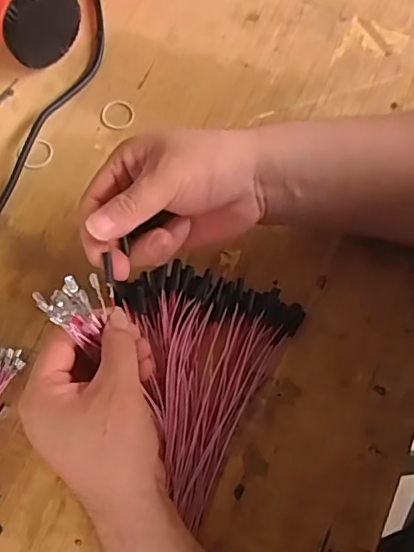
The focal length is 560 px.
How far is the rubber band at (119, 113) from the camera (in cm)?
48.8
